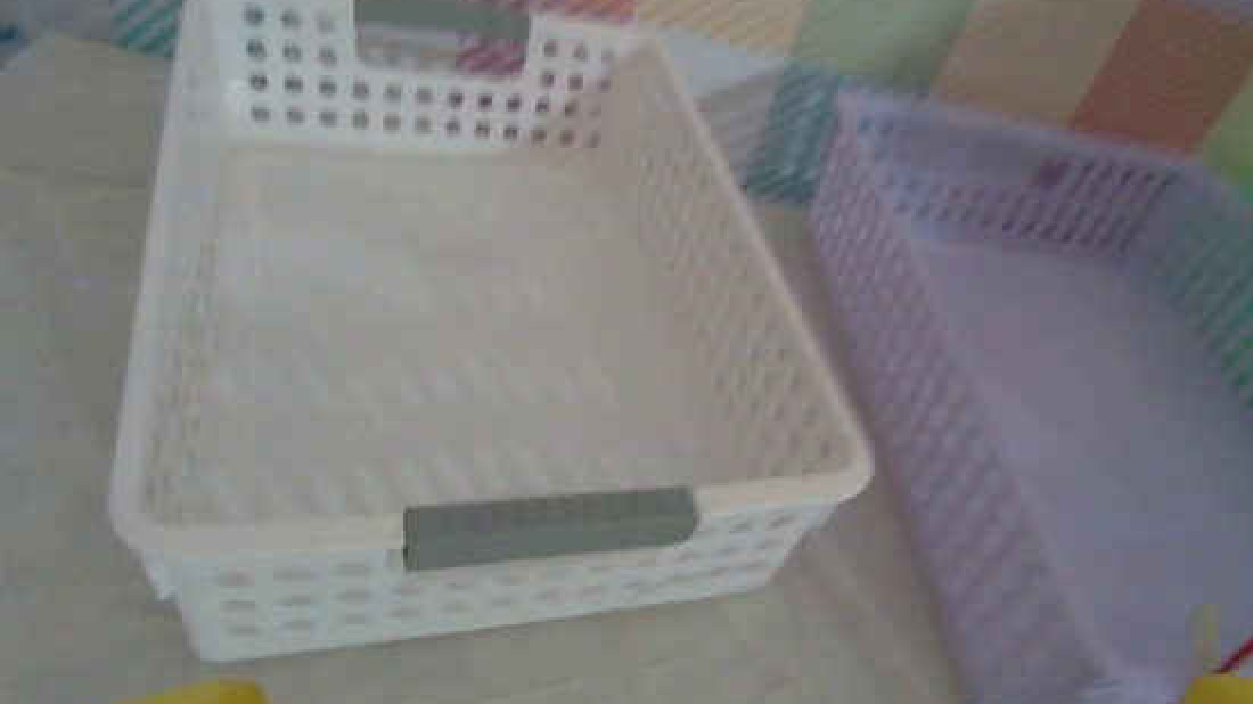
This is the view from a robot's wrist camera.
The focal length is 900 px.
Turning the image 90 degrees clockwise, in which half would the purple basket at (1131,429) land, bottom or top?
bottom
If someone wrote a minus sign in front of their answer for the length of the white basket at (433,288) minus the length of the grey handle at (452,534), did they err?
yes
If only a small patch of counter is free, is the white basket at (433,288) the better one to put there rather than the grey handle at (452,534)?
no
